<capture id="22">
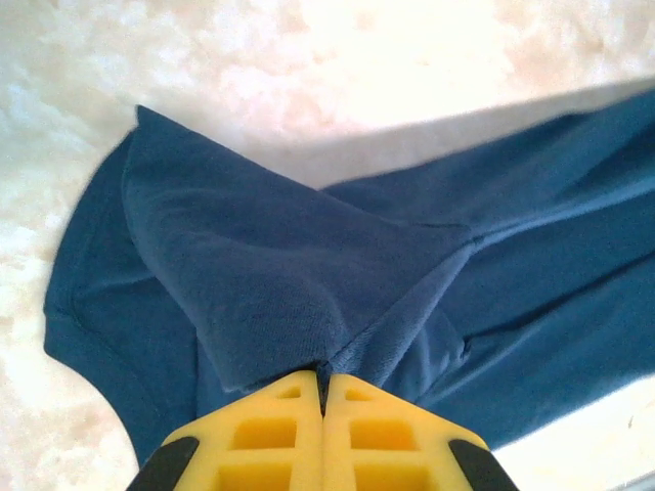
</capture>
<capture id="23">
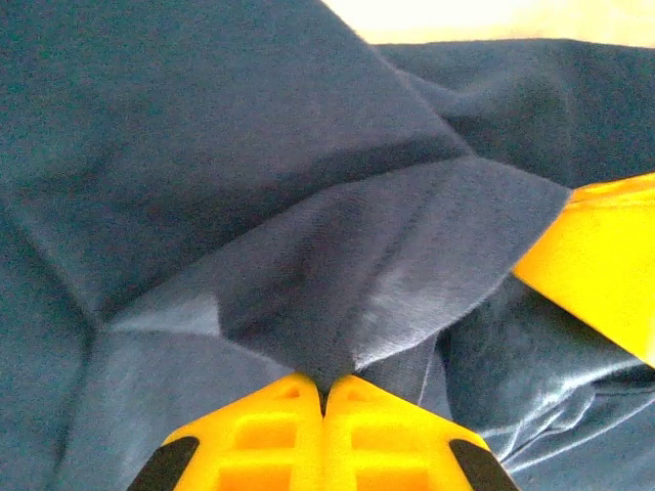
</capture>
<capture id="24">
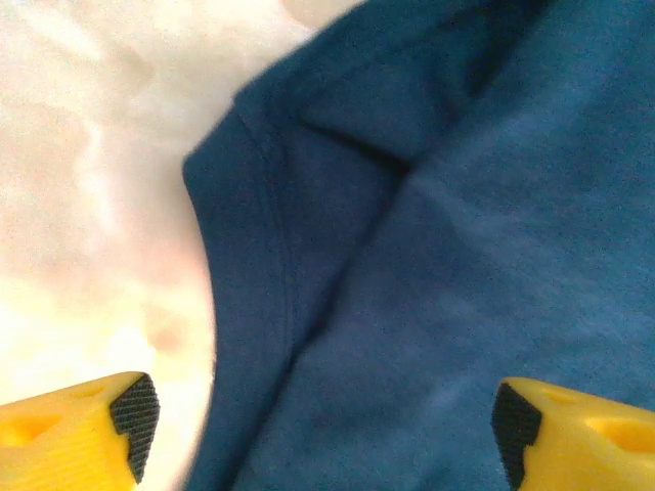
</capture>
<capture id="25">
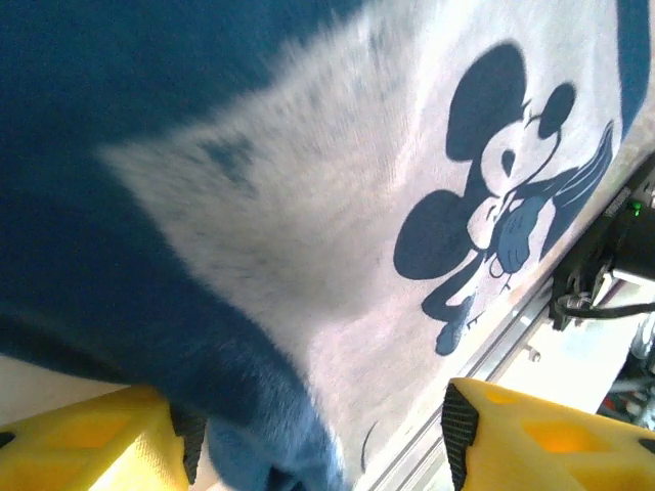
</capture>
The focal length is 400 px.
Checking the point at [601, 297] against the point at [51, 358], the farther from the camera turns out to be the point at [601, 297].
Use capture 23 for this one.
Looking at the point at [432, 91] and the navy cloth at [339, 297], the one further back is the point at [432, 91].
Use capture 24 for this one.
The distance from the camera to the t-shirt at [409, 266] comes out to 127 mm.
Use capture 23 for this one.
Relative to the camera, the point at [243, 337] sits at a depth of 104 mm.
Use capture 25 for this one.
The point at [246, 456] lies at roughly 110 mm from the camera.
